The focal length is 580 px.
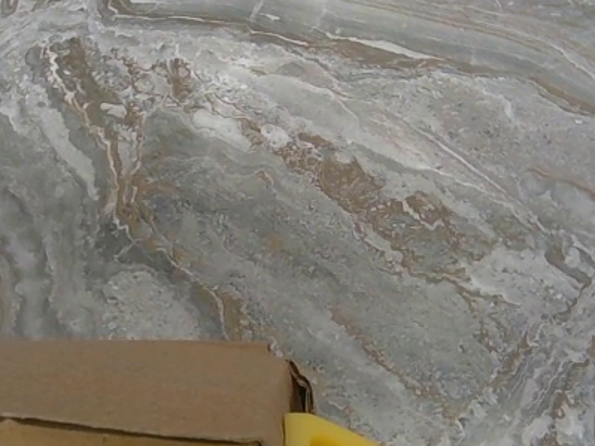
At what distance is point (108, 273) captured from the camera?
0.286m

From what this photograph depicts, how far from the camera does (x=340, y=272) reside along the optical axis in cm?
29.2

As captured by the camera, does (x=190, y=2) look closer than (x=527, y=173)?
No

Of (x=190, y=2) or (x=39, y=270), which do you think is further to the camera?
(x=190, y=2)

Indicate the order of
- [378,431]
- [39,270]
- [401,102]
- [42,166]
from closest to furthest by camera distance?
[378,431] < [39,270] < [42,166] < [401,102]

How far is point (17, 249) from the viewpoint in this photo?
0.950ft

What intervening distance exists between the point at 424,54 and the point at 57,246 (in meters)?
0.238

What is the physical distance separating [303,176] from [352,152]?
0.103 ft

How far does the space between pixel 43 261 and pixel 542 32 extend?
0.321 metres

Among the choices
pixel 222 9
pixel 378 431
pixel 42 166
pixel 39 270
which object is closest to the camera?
pixel 378 431

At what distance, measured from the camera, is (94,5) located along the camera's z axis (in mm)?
363

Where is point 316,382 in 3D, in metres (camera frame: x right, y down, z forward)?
(0.009, 0.074, 0.268)

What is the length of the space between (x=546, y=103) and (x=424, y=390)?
18.5 centimetres

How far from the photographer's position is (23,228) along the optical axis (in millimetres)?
295

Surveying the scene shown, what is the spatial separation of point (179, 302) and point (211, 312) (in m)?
0.016

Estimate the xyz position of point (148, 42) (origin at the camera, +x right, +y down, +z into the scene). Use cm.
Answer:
(-9.1, -11.0, 35.2)

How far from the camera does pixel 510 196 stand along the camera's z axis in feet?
1.033

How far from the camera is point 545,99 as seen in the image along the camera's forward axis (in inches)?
13.57

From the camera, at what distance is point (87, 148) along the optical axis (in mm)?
318

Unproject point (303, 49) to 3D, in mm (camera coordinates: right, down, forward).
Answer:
(3, -104, 354)

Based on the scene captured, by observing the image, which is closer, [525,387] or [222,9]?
[525,387]

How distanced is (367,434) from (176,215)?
14.3 cm

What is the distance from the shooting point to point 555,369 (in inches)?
10.85
